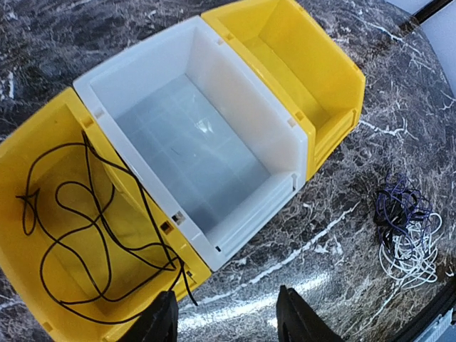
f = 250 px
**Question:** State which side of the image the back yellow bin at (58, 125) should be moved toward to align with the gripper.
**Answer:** right

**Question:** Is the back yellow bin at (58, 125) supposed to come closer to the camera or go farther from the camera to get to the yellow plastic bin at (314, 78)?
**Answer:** farther

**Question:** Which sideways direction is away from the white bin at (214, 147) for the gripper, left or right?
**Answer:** right

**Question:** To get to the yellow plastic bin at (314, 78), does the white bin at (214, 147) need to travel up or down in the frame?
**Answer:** up

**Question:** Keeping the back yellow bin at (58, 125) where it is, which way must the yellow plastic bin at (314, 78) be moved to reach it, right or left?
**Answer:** left

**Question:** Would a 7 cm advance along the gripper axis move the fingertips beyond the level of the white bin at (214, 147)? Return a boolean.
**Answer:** False

